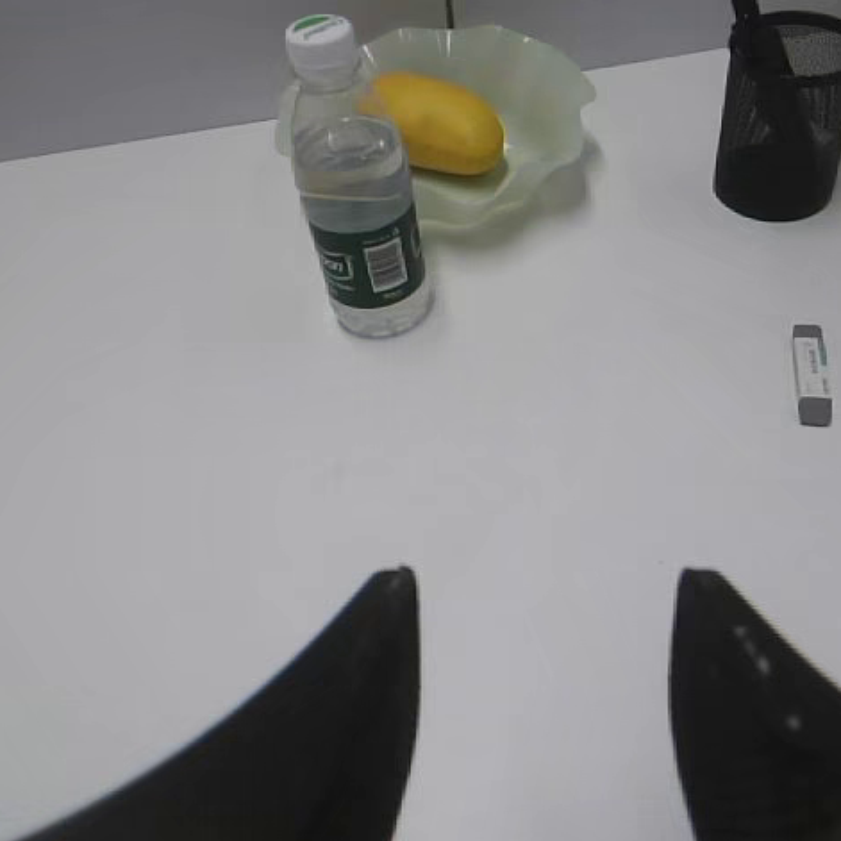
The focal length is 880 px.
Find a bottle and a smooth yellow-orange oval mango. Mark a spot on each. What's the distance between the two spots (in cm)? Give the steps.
Bottle: at (350, 159), depth ≈ 42.1 cm
Smooth yellow-orange oval mango: at (449, 129), depth ≈ 58.0 cm
Difference across the image ≈ 7.1 cm
Depth difference = 58.0 - 42.1 = 15.9 cm
Distance = √(difference across the image² + depth difference²) = √(7.1² + 15.9²) = 17.4 cm
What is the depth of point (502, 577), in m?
0.399
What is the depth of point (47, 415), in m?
0.480
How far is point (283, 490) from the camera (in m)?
0.438
